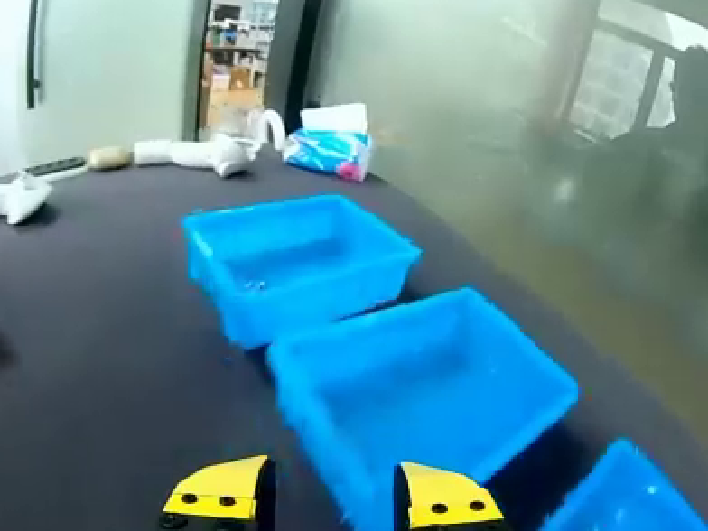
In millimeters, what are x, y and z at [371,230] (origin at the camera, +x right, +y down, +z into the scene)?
(16, -32, 348)

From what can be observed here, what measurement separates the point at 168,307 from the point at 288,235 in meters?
0.131

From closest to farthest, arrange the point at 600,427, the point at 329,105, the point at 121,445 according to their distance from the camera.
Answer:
the point at 121,445
the point at 600,427
the point at 329,105

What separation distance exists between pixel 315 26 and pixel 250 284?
59.1 centimetres

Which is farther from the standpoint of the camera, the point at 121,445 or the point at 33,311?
the point at 33,311

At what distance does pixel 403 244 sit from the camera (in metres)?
0.320

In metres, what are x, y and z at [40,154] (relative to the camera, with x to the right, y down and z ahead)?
(-1.346, -0.505, 1.189)

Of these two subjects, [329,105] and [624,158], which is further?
[329,105]

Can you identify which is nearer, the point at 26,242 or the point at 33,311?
the point at 33,311

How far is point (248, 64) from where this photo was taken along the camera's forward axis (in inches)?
166.49

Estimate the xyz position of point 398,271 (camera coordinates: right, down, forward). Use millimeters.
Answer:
(36, 5, 310)

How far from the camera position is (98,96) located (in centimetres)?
122.5

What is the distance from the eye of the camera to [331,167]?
1.797 feet

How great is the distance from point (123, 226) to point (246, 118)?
0.298 meters

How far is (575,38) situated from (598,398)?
1.205ft

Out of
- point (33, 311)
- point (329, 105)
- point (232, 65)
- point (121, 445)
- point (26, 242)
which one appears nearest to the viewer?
point (121, 445)

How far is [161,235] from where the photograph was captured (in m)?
0.353

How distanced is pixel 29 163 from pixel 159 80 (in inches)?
27.38

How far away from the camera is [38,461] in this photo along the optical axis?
137 millimetres

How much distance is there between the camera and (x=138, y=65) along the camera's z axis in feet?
4.071

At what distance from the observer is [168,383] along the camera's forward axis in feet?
0.703

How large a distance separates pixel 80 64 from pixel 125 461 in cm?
166.0

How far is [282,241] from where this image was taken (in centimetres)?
35.3
